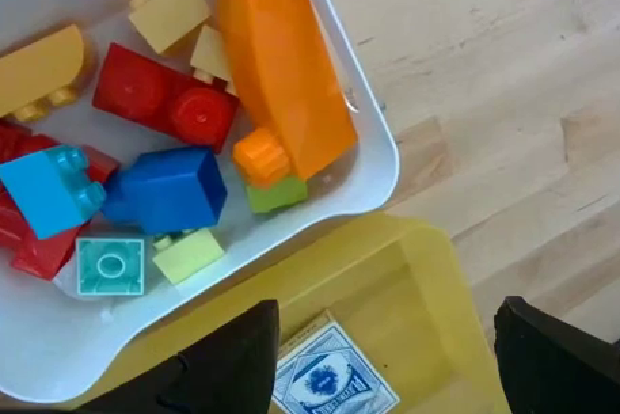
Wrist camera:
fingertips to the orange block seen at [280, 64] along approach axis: 10 cm
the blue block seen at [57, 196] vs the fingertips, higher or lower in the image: Higher
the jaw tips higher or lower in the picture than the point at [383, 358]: Higher
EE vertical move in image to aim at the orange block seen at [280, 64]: Up
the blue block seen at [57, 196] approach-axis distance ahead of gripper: 7 cm
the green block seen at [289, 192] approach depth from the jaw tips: 13 cm
